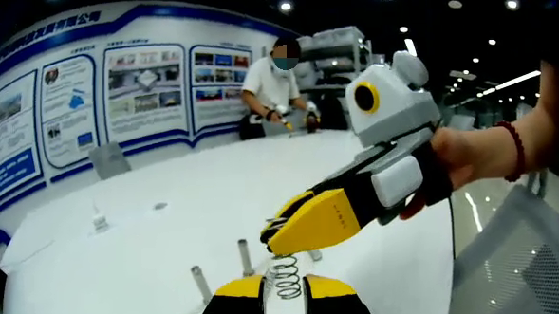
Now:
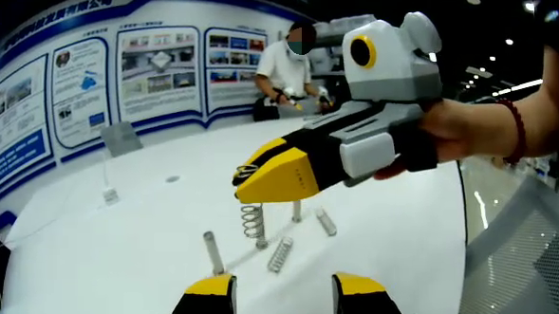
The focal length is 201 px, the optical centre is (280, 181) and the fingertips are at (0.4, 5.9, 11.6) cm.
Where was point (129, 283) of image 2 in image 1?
[124, 313]
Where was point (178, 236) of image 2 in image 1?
[169, 267]
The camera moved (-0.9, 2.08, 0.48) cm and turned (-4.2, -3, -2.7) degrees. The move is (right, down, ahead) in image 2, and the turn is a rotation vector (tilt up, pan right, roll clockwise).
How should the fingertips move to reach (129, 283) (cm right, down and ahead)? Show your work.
Same point in image 1: (124, 313)
Lens distortion: too large to triangulate
Depth: about 17.4 cm
Right of the camera: about -18.8 cm
Down from the camera: about 12.7 cm
Offset = (right, down, depth) - fingertips = (-18.8, 12.7, 17.4) - (0.4, 5.9, 11.6) = (-19.2, 6.8, 5.8) cm
Between the fingers? no
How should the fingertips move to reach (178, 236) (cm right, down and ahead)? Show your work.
Same point in image 1: (169, 267)
Lens distortion: too large to triangulate
Depth: about 26.8 cm
Right of the camera: about -15.3 cm
Down from the camera: about 8.3 cm
Offset = (right, down, depth) - fingertips = (-15.3, 8.3, 26.8) - (0.4, 5.9, 11.6) = (-15.7, 2.4, 15.2) cm
Between the fingers? no
